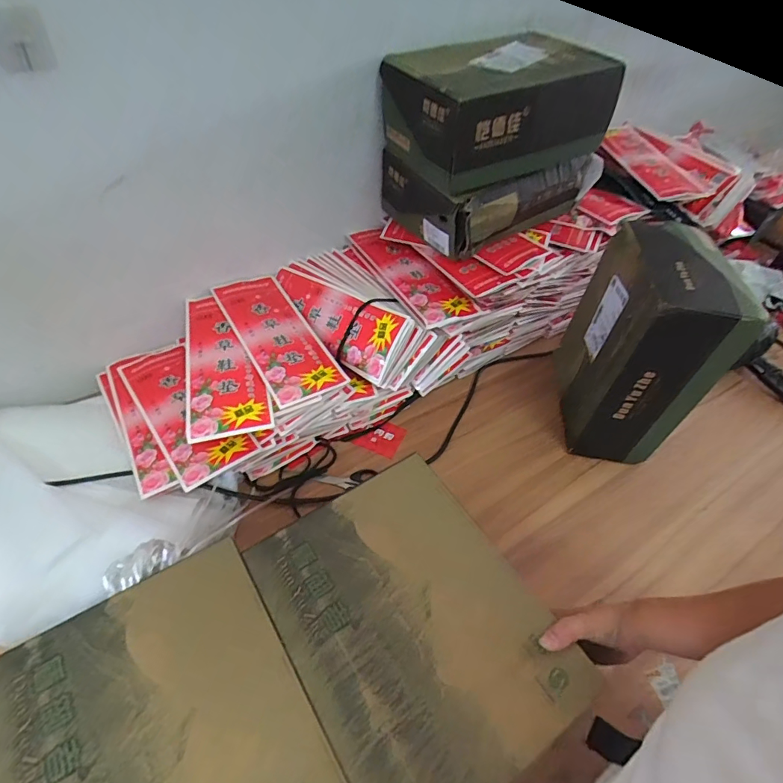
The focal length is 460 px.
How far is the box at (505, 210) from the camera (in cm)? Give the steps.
Endpoints: (382, 167), (601, 174)
Real size ~ 39.9 cm
Apparent size = sqrt((601 - 382)**2 + (174 - 167)**2) = 219 px
Distance from the camera = focal length * real size / apparent size = 460 * 39.9 / 219 = 83.8 cm
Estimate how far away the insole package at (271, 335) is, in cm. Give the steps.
Endpoints: (246, 280), (315, 398)
Real size ~ 22.5 cm
Apparent size = sqrt((315 - 246)**2 + (398 - 280)**2) = 137 px
Distance from the camera = focal length * real size / apparent size = 460 * 22.5 / 137 = 75.5 cm
